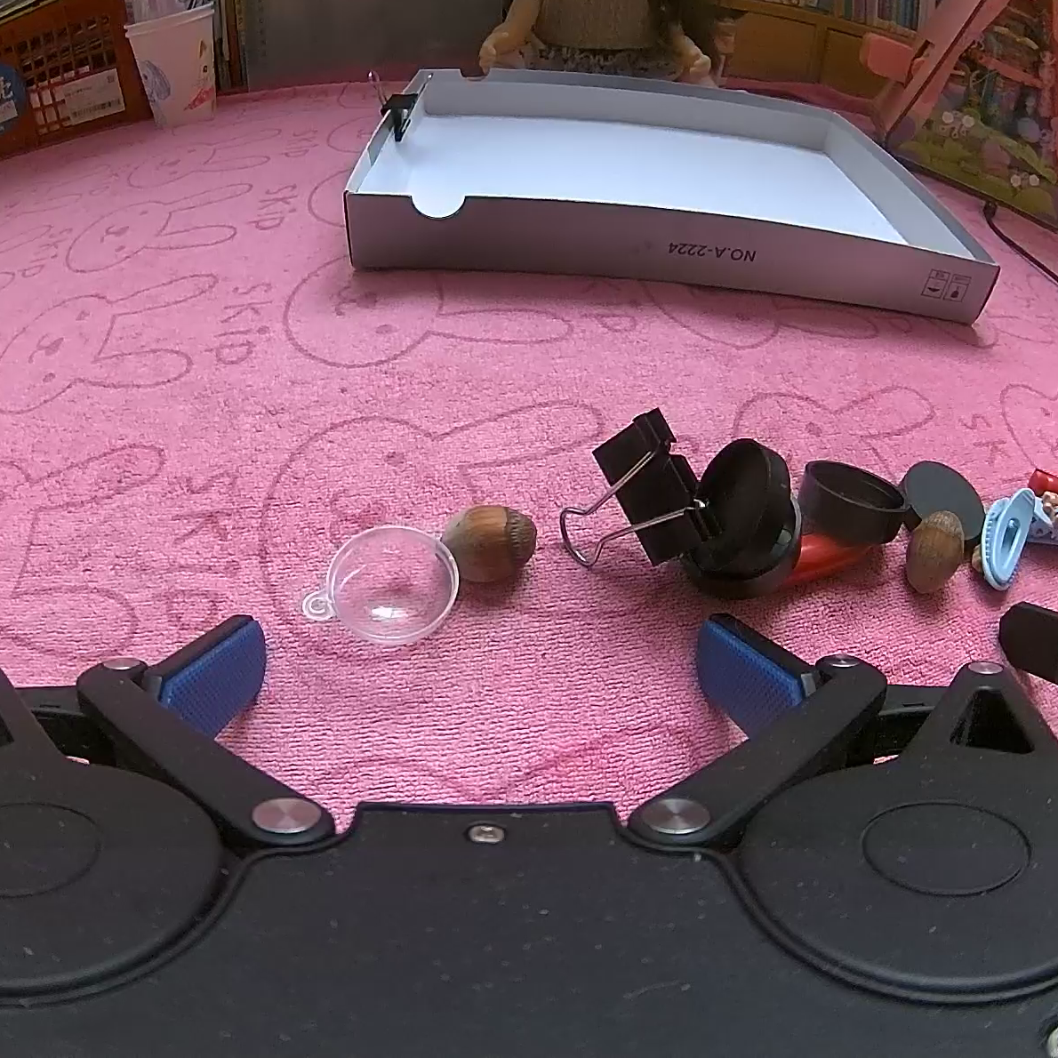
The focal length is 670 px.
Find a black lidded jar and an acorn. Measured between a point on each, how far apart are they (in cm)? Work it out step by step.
Black lidded jar: pixel (747, 521), depth ≈ 14.2 cm
Acorn: pixel (491, 541), depth ≈ 15.8 cm
Difference in the image plane ≈ 5.8 cm
Depth difference = 15.8 - 14.2 = 1.6 cm
Straight-line distance = sqrt(difference in the image plane^2 + depth difference^2) = sqrt(5.8^2 + 1.6^2) = 6.0 cm
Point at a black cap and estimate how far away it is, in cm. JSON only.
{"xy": [851, 500], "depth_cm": 15.9}
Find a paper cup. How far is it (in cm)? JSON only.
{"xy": [173, 72], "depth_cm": 41.6}
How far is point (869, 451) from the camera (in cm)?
20.1
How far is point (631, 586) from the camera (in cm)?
16.7
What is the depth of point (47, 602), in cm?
15.8
